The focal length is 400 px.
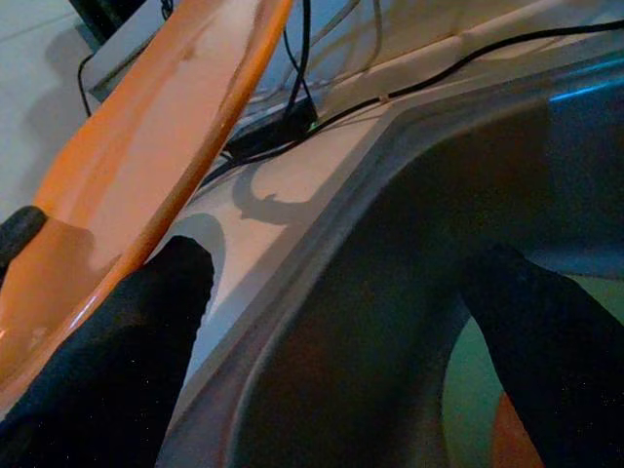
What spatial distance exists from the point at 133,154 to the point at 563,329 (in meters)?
0.20

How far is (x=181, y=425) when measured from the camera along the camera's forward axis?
0.19 m

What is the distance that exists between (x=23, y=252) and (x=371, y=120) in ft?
1.05

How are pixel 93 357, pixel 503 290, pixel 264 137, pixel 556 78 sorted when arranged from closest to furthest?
pixel 93 357 < pixel 503 290 < pixel 556 78 < pixel 264 137

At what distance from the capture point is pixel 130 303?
0.232 ft

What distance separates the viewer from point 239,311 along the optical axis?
0.800 ft

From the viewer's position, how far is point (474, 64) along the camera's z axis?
356 millimetres

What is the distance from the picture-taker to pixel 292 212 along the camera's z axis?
1.082 ft

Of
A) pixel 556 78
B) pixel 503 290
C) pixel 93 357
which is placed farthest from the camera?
pixel 556 78

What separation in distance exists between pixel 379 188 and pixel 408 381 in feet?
0.49

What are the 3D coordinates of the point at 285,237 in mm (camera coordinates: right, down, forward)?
(-17, 6, 300)

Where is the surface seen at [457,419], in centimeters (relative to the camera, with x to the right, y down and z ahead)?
(11.1, 14.1, 28.4)

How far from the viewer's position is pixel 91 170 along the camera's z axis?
0.23 m

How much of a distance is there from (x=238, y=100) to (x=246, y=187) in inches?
13.48

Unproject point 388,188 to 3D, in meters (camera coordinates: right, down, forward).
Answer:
(0.062, -0.031, 0.297)

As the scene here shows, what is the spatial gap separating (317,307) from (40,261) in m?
0.16

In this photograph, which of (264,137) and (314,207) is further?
(264,137)

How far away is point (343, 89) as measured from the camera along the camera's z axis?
45.1 centimetres

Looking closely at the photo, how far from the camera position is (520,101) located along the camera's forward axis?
0.29 metres

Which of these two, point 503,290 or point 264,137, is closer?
point 503,290

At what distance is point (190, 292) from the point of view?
82 mm

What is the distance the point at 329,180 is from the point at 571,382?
0.949 feet

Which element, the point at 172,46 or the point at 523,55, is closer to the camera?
the point at 172,46
